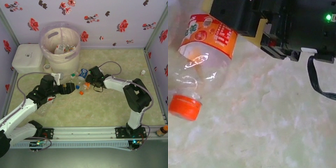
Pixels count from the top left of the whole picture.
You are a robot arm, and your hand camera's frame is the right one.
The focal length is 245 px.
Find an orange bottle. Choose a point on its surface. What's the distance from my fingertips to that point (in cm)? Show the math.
Where the fingertips would meet: pixel (224, 132), depth ≈ 9.5 cm
Orange bottle: pixel (203, 47), depth ≈ 24.9 cm
Ahead = object depth - fingertip depth = 24.9 - 9.5 = 15.4 cm
Right of the fingertips ≈ -1.9 cm
Down from the fingertips ≈ -3.9 cm
Total distance = √(ahead² + right² + down²) = √(15.4² + (-1.9)² + (-3.9)²) = 16.0 cm
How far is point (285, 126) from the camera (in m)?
0.37
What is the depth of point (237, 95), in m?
0.34
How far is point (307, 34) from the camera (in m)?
0.22
